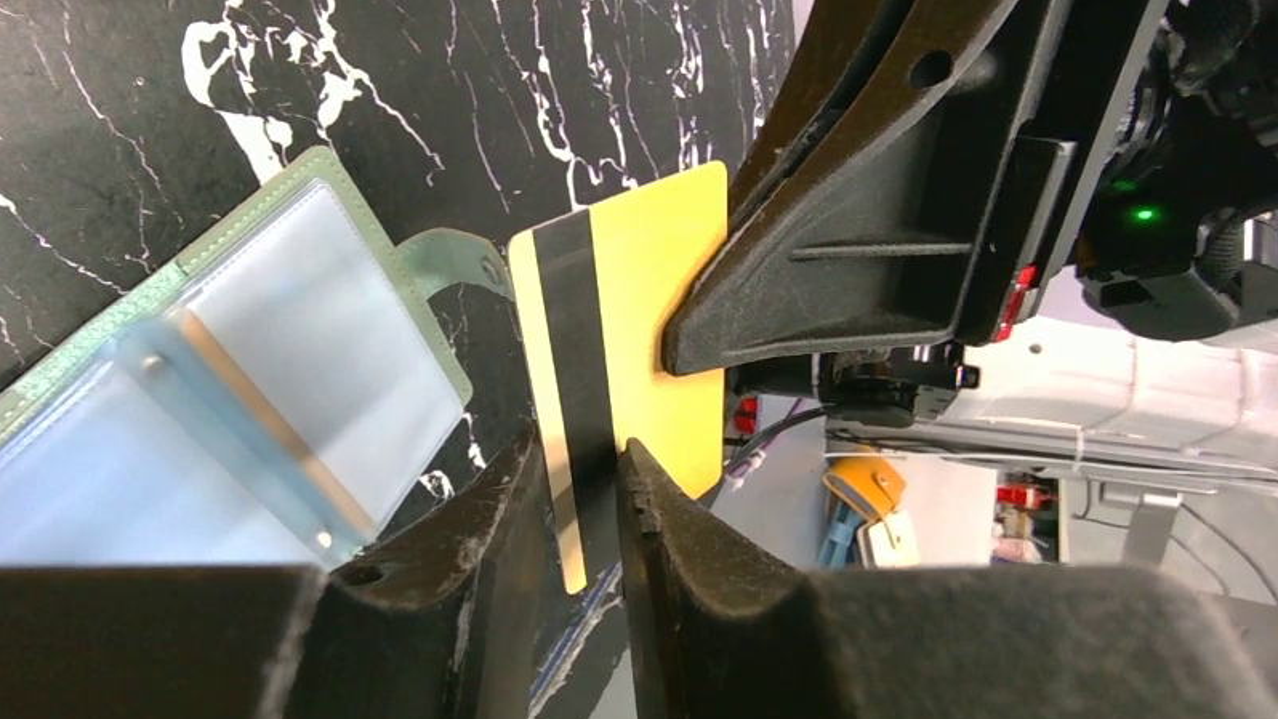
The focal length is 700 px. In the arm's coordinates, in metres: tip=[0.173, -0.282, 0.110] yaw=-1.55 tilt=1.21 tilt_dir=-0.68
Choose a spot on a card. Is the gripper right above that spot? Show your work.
Card: at (651, 277)
Where the gripper would land: (314, 413)
Error right in the image ≈ 0.000 m
Error up in the image ≈ 0.035 m
Image right, in the arm's axes = (cos(yaw), sin(yaw)) = (cos(-1.55), sin(-1.55)) = (0.021, -1.000)
Image up, in the arm's axes = (-sin(yaw), cos(yaw)) = (1.000, 0.021)
Move = error right * image right + error up * image up = 0.000 * (0.021, -1.000) + 0.035 * (1.000, 0.021) = (0.035, 0.001) m
New position = tip + move = (0.173, -0.282) + (0.035, 0.001) = (0.208, -0.281) m
Length of the move = sqrt(0.035^2 + 0.001^2) = 0.035 m
Lined up (within 0.02 m)? 0.035 >= 0.02, so no
